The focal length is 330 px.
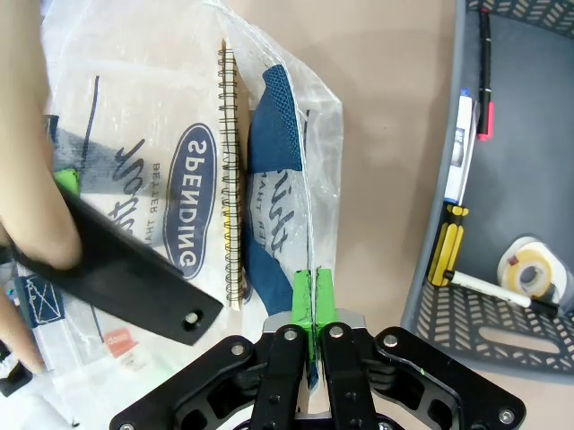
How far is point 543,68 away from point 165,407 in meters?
0.40

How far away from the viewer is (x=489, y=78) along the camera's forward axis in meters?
0.25

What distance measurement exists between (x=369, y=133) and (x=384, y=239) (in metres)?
0.11

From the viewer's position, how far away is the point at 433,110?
0.29 metres

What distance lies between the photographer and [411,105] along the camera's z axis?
300 millimetres

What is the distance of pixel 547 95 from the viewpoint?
0.790 feet

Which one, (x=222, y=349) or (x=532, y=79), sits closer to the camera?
(x=222, y=349)

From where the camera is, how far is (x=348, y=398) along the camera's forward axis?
7.3cm

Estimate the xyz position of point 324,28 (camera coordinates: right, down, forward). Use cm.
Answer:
(3.7, -22.1, 32.5)

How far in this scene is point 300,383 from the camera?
3.24 inches

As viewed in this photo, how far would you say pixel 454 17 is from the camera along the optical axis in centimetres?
26.7

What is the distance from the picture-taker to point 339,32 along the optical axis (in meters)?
0.32

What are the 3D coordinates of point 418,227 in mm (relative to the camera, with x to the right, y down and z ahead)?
(127, 5, 309)

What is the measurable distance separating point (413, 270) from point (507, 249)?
0.10m

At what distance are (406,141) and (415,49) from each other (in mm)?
102

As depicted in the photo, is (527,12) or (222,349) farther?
(527,12)
